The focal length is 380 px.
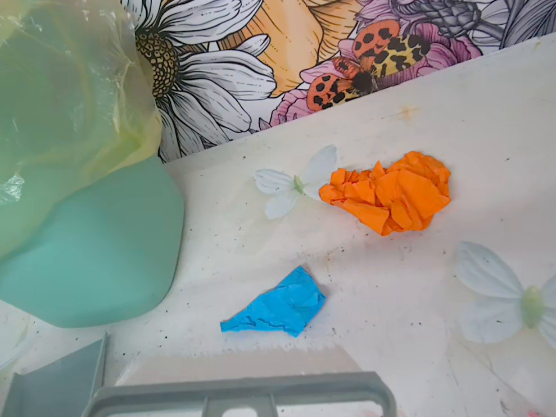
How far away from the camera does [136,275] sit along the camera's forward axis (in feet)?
1.191

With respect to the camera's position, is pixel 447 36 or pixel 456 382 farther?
pixel 447 36

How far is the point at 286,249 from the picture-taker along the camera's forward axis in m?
0.393

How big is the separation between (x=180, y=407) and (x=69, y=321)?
1.197 ft

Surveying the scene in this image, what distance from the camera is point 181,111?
524 mm

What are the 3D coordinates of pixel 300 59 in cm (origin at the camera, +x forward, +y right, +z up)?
(48.2, 2.4, 17.1)

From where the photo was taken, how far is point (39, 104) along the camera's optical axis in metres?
0.249

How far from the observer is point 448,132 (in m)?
0.417

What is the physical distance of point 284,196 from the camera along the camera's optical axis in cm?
43.9

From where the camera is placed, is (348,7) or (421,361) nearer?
(421,361)

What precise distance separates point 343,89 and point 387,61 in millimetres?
59

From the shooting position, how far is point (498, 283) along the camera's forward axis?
310 millimetres

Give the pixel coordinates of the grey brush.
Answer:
(296,385)

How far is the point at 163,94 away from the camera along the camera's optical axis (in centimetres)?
50.2

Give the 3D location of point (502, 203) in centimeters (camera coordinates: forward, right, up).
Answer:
(34.9, 19.2, 0.2)

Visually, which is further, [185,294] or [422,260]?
[185,294]

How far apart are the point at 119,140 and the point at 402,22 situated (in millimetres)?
344

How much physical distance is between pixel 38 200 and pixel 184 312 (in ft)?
0.618

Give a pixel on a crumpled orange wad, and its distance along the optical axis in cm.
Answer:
(387, 193), 37.7 cm
